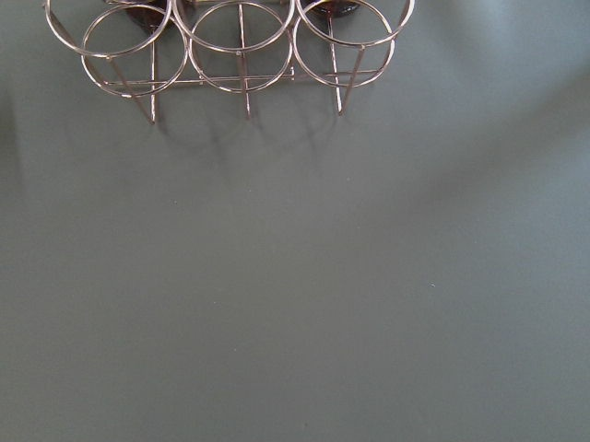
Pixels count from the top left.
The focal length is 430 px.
Q1. What distance separates point (x=61, y=48) from the camera? Give it in m.
A1. 0.420

Q2. Is distance camera to point (x=536, y=172) smaller than 0.2 m?
A2. No

Q3. Q: distance between point (x=324, y=378) and point (x=440, y=133)? Give it in m.
A3. 0.258

Q4. How far off is point (x=100, y=92) from point (x=61, y=48)? Give it in m.
A4. 0.063

Q5. Please verify whether the lens is less than 0.5 m from point (x=301, y=183).
A5. Yes

Q6. Depth of point (x=123, y=126) from the viewer? Give it in m.
A6. 0.406

